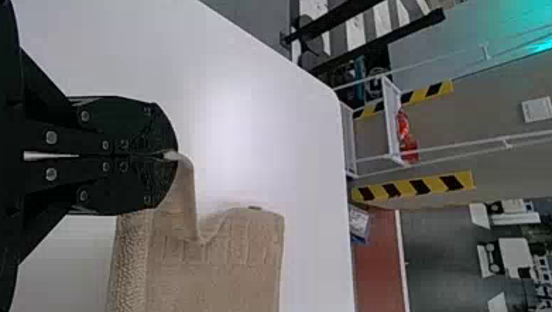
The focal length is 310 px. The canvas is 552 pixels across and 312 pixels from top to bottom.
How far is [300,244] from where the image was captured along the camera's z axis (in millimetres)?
475

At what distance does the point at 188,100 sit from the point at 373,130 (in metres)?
2.05

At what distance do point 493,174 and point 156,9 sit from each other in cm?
192.1

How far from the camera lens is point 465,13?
202.6 centimetres

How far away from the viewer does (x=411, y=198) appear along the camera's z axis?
2.23m

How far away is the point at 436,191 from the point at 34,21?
2.07m

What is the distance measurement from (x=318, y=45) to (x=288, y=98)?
192.5cm

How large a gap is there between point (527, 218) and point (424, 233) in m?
5.78

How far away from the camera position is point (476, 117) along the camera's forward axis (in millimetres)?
1817

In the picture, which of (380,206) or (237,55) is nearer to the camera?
(237,55)

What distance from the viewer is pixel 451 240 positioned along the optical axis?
4252 millimetres

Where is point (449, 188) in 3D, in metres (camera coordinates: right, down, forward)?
(1.070, 0.200, 1.859)

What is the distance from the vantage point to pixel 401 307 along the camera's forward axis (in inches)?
104.11

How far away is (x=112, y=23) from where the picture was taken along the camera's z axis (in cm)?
34.4

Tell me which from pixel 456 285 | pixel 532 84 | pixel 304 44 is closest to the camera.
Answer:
pixel 532 84

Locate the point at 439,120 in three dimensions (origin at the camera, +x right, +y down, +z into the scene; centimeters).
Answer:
(106.2, -22.9, 195.8)

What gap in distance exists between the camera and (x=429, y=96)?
6.677ft

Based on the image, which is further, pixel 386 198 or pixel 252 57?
pixel 386 198

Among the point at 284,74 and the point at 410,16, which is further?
the point at 410,16

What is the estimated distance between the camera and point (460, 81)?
1.93 meters

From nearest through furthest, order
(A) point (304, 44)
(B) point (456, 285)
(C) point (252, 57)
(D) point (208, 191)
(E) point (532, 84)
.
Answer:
(D) point (208, 191) → (C) point (252, 57) → (E) point (532, 84) → (A) point (304, 44) → (B) point (456, 285)

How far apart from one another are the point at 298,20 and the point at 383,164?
1196mm

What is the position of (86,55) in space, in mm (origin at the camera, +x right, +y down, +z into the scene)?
(-197, -104, 317)
